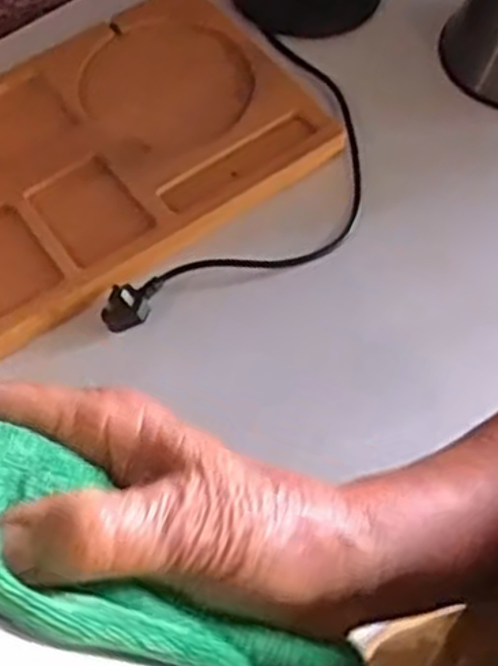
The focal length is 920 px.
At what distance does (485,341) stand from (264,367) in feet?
0.54

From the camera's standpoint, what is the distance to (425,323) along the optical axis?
69.4cm

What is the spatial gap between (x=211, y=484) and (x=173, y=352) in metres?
0.40

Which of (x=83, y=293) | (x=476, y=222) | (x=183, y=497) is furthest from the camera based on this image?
(x=476, y=222)

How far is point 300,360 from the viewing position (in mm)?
669

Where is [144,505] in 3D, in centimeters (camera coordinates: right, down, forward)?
(-2.8, 4.5, 24.5)

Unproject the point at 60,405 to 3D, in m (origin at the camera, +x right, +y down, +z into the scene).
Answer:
(-0.055, 0.021, 0.265)

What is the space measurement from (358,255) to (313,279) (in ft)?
0.13

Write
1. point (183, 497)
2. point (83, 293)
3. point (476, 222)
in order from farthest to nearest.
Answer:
point (476, 222) > point (83, 293) > point (183, 497)

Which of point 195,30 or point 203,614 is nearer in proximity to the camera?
point 203,614

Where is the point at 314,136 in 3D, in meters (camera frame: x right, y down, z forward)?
(0.050, -0.152, 0.714)

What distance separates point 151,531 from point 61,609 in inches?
1.27

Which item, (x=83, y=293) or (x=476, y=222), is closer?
(x=83, y=293)

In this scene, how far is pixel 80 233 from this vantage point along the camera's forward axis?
67.0 centimetres

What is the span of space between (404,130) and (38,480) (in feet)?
1.85

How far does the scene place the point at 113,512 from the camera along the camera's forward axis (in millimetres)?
239

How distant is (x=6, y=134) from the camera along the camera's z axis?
709mm

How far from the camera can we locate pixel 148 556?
0.24 m

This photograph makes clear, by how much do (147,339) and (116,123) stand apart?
18.4 centimetres

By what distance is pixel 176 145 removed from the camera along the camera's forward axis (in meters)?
0.72

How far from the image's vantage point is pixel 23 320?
25.15 inches

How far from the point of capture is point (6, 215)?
0.68 meters
